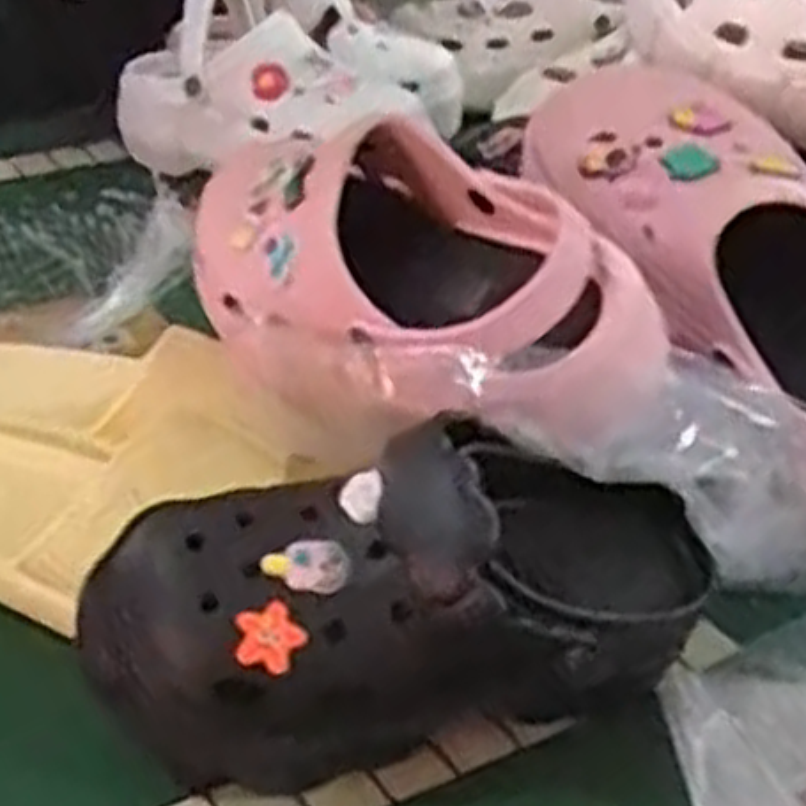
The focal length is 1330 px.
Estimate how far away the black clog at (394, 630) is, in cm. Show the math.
Opposite edges: (86, 682), (686, 516)
Physical span ~ 24.2 cm
Span in the image = sqrt((686 - 86)**2 + (682 - 516)**2) = 623 px
Depth = focal length * physical span / span in the image = 1330 * 24.2 / 623 = 51.7 cm
